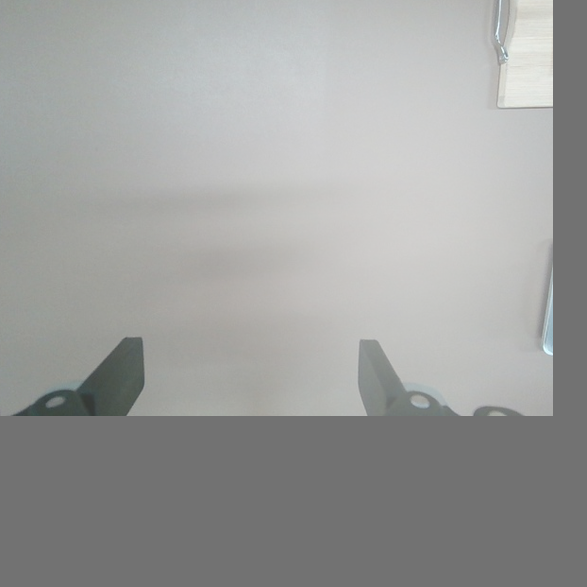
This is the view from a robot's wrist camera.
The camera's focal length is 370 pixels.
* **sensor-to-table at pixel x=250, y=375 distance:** 58.9 cm
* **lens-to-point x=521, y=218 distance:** 56.3 cm
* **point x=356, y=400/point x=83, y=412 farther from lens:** point x=356, y=400
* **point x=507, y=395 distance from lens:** 63.4 cm
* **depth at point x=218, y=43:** 47.8 cm
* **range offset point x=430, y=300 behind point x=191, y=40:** 10.8 cm
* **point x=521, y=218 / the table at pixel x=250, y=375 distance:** 49.3 cm
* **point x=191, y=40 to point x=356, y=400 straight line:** 61.3 cm
